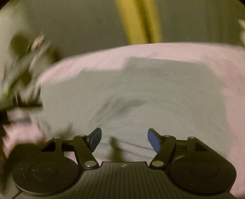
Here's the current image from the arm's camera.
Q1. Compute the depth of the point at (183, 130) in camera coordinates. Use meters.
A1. 0.178 m

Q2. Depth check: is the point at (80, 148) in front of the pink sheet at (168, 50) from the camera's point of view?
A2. Yes

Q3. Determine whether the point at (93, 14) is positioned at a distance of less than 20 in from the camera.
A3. No

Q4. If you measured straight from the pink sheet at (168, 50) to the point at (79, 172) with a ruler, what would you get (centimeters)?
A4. 44.7 cm

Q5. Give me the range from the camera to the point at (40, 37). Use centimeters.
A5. 140.8 cm

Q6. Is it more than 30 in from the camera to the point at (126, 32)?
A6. Yes

